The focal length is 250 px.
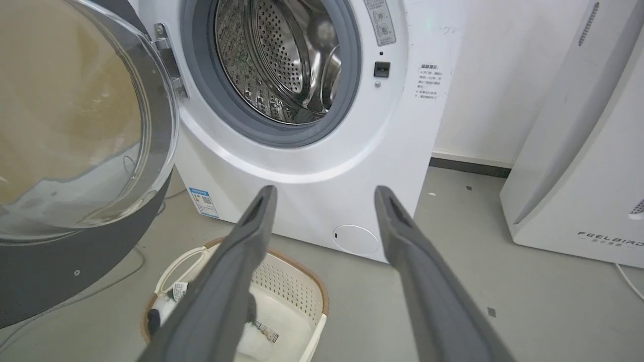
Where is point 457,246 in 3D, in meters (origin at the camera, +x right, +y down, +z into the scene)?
(0.387, 0.191, 0.690)

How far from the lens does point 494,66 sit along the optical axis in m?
0.72

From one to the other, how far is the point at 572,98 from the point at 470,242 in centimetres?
41.9

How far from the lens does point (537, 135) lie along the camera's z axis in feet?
2.03

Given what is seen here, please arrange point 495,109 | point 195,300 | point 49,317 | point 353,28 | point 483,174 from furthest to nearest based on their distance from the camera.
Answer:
point 483,174 > point 495,109 > point 49,317 > point 353,28 > point 195,300

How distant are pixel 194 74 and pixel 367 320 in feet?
2.10

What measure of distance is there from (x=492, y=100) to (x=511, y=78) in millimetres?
76

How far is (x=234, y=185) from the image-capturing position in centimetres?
62.9

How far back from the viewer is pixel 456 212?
0.79 metres

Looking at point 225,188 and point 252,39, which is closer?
point 225,188

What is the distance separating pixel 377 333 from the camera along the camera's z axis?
52.3 centimetres

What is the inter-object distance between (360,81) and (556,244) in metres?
0.68

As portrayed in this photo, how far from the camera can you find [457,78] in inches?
30.23

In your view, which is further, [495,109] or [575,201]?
[495,109]

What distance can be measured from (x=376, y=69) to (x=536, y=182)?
0.54m

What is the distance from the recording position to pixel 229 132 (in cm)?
55.2

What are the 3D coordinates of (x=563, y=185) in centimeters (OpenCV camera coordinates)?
(53.0, 1.5, 51.8)

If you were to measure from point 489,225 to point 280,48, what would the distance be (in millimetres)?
844

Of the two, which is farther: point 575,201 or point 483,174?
point 483,174

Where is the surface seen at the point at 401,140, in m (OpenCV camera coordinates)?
(0.134, -0.063, 0.409)

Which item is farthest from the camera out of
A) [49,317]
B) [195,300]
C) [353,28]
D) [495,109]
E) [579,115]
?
[495,109]

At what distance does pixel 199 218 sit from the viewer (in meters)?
0.81

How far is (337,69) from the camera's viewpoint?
73.2 cm
